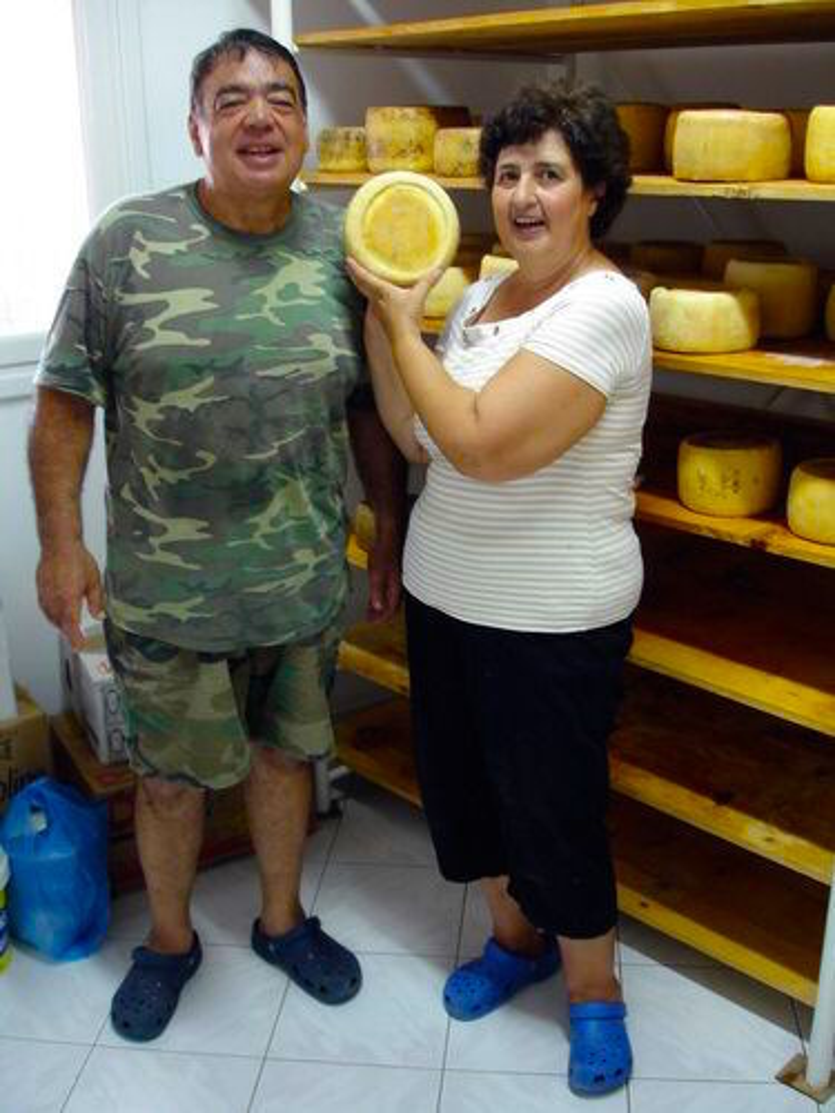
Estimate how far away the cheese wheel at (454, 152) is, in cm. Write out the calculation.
Edge pixels: (456, 127), (456, 178)
Physical size ≈ 8.9 cm
Size in pixels = 178 − 127 = 51 px
Focal length ≈ 1190 px
Distance = focal length × physical size / size in pixels = 1190 × 8.9 / 51 = 207.7 cm
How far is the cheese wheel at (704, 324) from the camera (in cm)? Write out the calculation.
Edge pixels: (650, 319), (759, 323)
Physical size ≈ 16.5 cm
Size in pixels = √((759 − 650)² + (323 − 319)²) = 109 px
Distance = focal length × physical size / size in pixels = 1190 × 16.5 / 109 = 180.1 cm
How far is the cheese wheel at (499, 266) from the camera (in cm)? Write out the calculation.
Edge pixels: (479, 266), (517, 266)
Physical size ≈ 6.2 cm
Size in pixels = 517 − 479 = 38 px
Distance = focal length × physical size / size in pixels = 1190 × 6.2 / 38 = 194.2 cm
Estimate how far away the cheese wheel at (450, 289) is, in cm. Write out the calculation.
Edge pixels: (461, 267), (429, 318)
Physical size ≈ 11.1 cm
Size in pixels = √((461 − 429)² + (318 − 267)²) = 60 px
Distance = focal length × physical size / size in pixels = 1190 × 11.1 / 60 = 220.2 cm
